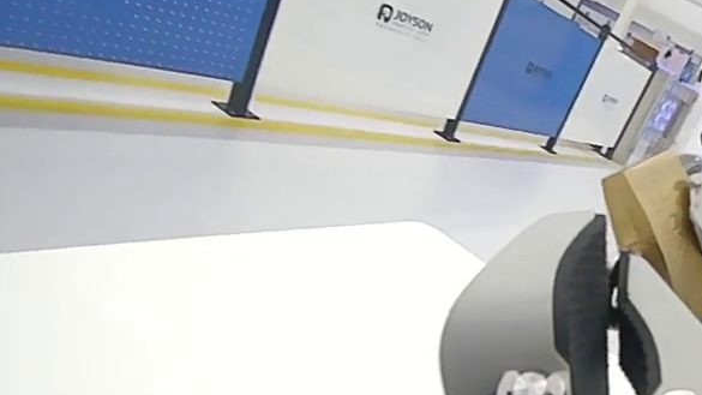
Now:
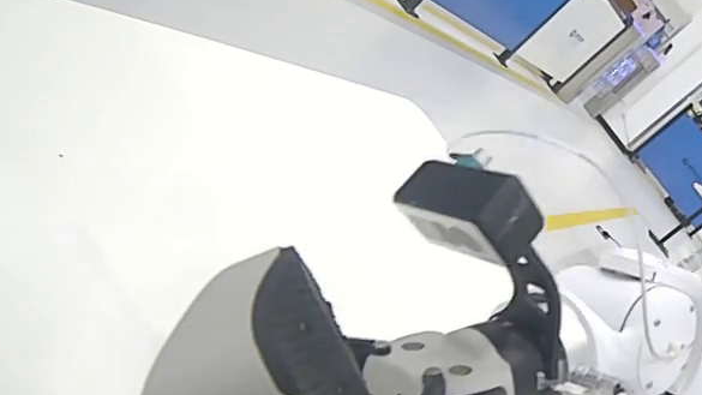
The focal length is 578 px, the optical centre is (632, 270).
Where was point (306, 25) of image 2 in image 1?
[357, 187]
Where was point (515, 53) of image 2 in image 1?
[559, 138]
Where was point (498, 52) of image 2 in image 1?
[543, 143]
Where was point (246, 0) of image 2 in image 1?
[297, 185]
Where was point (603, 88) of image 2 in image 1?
[652, 137]
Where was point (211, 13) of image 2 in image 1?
[267, 207]
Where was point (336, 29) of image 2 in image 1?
[386, 180]
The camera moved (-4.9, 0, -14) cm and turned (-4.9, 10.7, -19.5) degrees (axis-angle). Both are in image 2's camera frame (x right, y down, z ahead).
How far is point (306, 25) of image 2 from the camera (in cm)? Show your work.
In image 1: (357, 187)
Lens distortion: too large to triangulate
Depth ≈ 216.2 cm
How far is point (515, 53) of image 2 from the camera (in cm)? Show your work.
In image 1: (559, 138)
Lens distortion: small
With the camera's turn undone = (559, 138) rotated by (4.9, -10.7, 19.5) degrees = (505, 43)
Parallax in x = 505 - 515 = -10 px
Pixels from centre = 505 - 632 = -127 px
Depth = (focal length × move right - pixels from centre × move ahead) / parallax = (578 × (-4.9) - (-127) × (-14)) / (-10) = (-2832.2 - 1778) / (-10) = -4610.2 / (-10) = 461.0 cm
